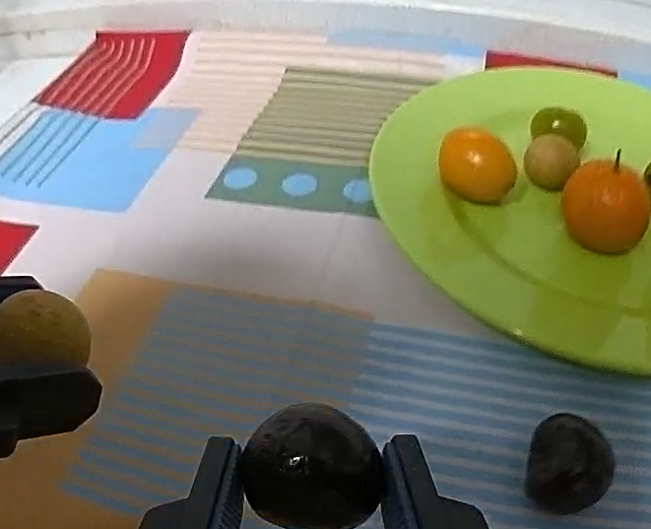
[INFO] range the green plate at (500, 294) to point (410, 89): 175 mm
[INFO] real distance point (41, 378) to point (376, 32): 326 mm
[INFO] viewer distance to the green plate at (500, 294): 214 mm
[INFO] measured distance point (32, 349) to point (131, 186): 193 mm
[INFO] camera-nearest of point (131, 186) and point (41, 378): point (41, 378)
[INFO] depth gap point (633, 88) vs point (32, 349): 195 mm
[INFO] point (410, 89) observed depth: 346 mm
